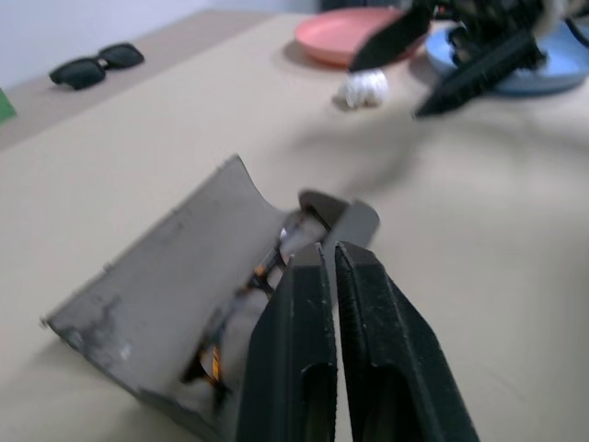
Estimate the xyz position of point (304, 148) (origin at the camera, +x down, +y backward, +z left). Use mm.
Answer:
(-70, -335, -10)

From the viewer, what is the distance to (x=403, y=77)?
0.43 m

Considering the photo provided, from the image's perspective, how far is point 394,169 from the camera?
0.972 ft

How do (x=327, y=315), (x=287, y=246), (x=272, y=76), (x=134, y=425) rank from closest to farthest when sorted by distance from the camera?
(x=327, y=315) → (x=134, y=425) → (x=287, y=246) → (x=272, y=76)

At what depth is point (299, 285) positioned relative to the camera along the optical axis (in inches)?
2.89

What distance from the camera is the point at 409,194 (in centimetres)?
27.2

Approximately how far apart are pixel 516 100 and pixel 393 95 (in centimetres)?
12.2

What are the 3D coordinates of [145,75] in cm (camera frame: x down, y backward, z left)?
(-22.1, -53.2, 21.8)

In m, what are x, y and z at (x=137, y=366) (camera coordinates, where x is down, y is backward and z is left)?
(0.071, -0.181, 0.078)

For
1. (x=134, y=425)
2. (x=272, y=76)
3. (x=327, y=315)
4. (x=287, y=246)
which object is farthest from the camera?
(x=272, y=76)

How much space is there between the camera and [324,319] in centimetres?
6.5

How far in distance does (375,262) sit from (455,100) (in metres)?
0.16

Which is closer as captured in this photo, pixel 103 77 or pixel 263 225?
pixel 263 225

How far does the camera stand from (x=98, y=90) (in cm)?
50.8

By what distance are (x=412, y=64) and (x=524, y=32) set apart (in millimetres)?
254

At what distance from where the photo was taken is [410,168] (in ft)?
0.97

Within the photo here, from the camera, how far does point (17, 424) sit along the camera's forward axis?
0.17 metres

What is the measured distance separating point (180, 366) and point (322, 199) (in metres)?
0.13

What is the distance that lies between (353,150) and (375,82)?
0.10m

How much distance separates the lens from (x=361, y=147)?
1.070ft

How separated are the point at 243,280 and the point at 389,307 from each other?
16.2 cm

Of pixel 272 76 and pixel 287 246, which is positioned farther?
pixel 272 76

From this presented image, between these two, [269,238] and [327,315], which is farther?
[269,238]
